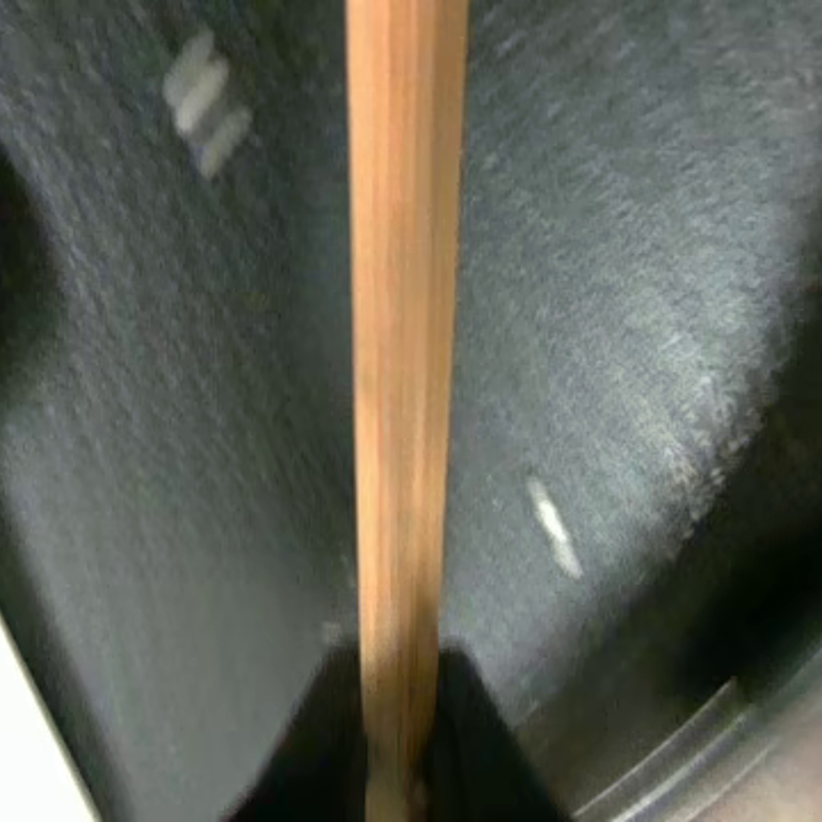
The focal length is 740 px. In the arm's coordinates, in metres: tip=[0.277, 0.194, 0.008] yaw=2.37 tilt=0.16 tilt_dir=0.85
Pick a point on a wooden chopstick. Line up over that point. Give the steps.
Wooden chopstick: at (407, 343)
Where the gripper would land: (393, 681)
Offset right in the image ≈ 0.001 m
Offset up in the image ≈ 0.049 m
Image right, in the arm's axes = (cos(yaw), sin(yaw)) = (cos(2.37), sin(2.37)) = (-0.717, 0.697)
Image up, in the arm's axes = (-sin(yaw), cos(yaw)) = (-0.697, -0.717)
Move = offset right * image right + offset up * image up = 0.001 * (-0.717, 0.697) + 0.049 * (-0.697, -0.717) = (-0.035, -0.034) m
Target = tip + move = (0.277, 0.194) + (-0.035, -0.034) = (0.242, 0.160) m
Length of the move = sqrt((-0.035)^2 + (-0.034)^2) = 0.049 m
Lined up before moving (within 0.02 m)? 0.049 >= 0.02, so no
